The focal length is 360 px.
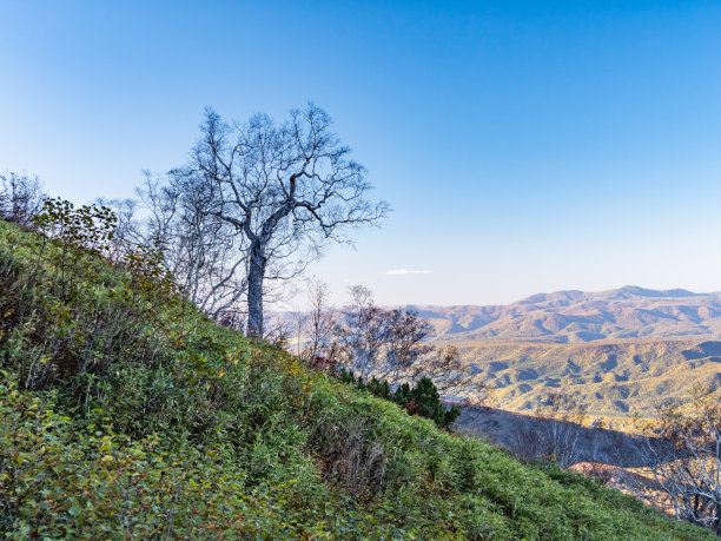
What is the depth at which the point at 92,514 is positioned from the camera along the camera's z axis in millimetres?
2240

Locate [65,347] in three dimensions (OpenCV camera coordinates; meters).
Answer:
(-3.63, 0.94, 4.49)

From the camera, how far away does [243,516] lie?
2791 millimetres

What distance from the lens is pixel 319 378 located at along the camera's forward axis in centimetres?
826

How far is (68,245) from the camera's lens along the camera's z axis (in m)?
5.20

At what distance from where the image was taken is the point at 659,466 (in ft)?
84.1

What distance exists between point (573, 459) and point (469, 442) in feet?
91.0

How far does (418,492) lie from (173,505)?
3793mm

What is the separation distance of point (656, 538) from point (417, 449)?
6751mm

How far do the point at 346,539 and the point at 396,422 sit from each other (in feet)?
12.6

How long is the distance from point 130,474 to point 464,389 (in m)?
26.7

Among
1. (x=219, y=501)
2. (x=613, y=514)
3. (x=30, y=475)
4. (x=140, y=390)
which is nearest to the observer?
(x=30, y=475)

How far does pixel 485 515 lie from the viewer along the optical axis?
5.14 meters

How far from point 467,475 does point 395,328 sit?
1896cm

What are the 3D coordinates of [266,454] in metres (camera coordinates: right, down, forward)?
(-1.14, 2.24, 4.45)

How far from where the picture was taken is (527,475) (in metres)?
7.63

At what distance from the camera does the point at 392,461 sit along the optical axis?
18.9ft

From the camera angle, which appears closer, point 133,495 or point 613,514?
point 133,495

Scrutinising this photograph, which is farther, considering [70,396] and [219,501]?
[70,396]

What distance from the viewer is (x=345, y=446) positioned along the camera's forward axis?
5781mm

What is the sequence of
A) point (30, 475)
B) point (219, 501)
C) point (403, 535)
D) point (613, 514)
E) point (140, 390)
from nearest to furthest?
point (30, 475), point (219, 501), point (403, 535), point (140, 390), point (613, 514)

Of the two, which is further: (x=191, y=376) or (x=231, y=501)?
(x=191, y=376)

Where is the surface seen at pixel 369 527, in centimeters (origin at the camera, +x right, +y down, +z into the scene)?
(9, 265, 376)
